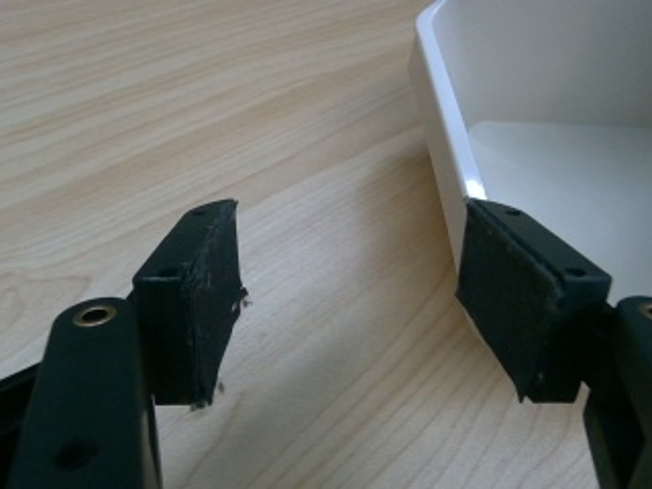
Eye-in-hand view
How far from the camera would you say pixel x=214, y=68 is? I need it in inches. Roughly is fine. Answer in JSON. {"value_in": 9}
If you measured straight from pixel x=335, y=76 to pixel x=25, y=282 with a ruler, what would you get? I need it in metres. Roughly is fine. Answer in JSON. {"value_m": 0.17}
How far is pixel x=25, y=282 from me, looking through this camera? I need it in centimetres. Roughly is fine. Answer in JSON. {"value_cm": 15}
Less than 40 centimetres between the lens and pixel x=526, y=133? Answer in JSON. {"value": true}
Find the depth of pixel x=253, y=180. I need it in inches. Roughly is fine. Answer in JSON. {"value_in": 7}
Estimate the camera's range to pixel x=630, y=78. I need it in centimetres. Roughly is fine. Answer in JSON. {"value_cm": 21}
